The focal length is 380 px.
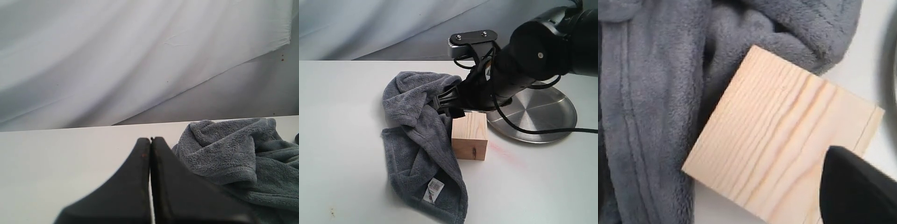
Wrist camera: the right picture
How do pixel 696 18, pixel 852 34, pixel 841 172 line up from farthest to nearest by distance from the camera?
pixel 852 34 > pixel 696 18 > pixel 841 172

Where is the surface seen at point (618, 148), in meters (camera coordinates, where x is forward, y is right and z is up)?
(0.242, -0.083, -0.023)

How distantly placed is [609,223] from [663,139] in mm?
74

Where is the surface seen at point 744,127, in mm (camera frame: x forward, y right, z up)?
(211, -2, -8)

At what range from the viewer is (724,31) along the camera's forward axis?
0.233 meters

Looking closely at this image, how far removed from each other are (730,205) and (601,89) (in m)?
0.122

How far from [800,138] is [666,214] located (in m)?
0.098

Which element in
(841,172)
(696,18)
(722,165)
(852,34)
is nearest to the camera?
(841,172)

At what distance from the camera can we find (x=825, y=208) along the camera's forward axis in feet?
0.394

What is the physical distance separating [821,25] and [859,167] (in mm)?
150

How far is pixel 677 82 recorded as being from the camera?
0.757 ft

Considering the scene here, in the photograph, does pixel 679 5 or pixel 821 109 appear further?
pixel 679 5

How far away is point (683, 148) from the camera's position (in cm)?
23.1

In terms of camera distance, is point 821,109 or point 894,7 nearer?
point 821,109

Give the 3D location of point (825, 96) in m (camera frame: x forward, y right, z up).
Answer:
(0.213, 0.042, 0.008)

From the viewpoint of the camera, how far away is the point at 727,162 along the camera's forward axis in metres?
0.208

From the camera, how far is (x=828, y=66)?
0.267 m

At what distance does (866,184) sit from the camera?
0.315 feet

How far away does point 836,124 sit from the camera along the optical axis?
0.690ft

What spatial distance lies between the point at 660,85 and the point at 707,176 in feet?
0.229

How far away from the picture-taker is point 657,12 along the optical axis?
0.255 meters

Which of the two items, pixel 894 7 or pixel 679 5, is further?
pixel 894 7

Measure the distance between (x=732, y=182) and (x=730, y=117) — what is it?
34mm
